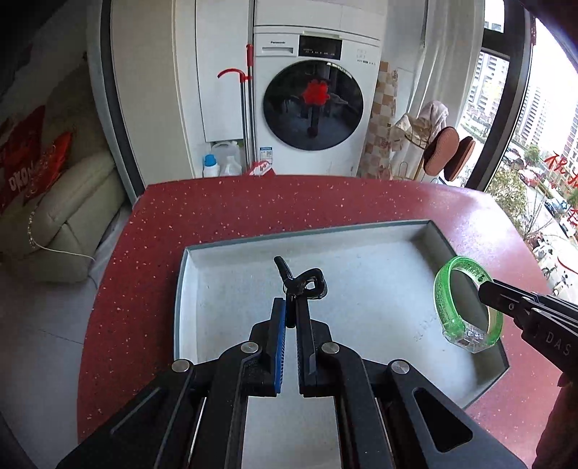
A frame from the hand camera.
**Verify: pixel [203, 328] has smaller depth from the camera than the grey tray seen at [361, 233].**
Yes.

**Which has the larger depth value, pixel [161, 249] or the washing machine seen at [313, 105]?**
The washing machine seen at [313, 105].

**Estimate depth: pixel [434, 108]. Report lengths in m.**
0.683 m.

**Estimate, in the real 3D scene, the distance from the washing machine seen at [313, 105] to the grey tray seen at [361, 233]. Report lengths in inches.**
37.6 in.

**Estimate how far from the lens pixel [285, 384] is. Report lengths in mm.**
156 mm.

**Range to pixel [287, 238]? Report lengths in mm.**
221 mm.

